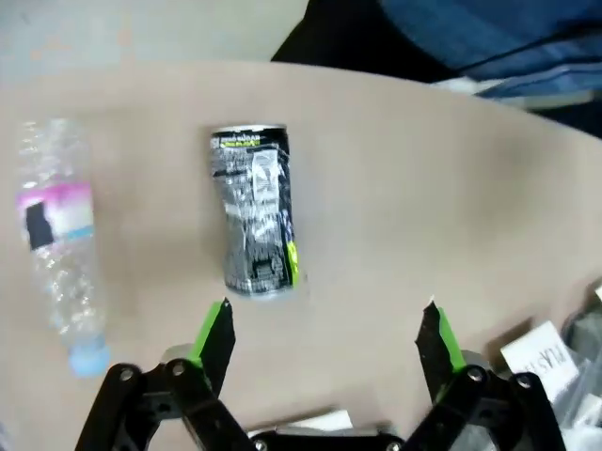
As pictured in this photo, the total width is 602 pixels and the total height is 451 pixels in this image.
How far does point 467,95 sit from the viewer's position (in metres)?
0.313

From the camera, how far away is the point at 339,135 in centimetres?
27.0

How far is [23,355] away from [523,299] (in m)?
0.586

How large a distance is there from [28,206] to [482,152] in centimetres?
40.3

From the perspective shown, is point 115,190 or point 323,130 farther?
point 323,130

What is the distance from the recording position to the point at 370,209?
29.0 cm

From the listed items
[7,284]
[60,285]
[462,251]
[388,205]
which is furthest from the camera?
[462,251]

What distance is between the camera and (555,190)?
1.315 feet

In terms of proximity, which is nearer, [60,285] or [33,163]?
[33,163]

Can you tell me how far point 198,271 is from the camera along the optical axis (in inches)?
9.73

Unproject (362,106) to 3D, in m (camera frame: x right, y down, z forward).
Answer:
(0.052, -0.105, 0.273)

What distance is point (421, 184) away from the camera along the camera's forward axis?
1.004ft

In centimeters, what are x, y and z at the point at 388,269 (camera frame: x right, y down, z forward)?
(8.0, 3.6, 30.7)

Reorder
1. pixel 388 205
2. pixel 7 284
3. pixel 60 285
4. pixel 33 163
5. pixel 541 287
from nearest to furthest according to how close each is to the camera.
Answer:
pixel 33 163, pixel 60 285, pixel 7 284, pixel 388 205, pixel 541 287

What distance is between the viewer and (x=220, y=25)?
98.2cm

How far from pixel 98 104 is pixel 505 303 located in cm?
49.4

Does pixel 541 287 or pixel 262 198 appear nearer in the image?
pixel 262 198

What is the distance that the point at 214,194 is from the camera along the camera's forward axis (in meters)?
0.243

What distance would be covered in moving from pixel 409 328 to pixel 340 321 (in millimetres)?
86

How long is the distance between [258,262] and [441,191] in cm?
20.4

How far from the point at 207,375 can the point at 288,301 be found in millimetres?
172

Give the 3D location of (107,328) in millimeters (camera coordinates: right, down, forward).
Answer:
(-150, 76, 228)

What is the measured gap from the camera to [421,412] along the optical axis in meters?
0.371
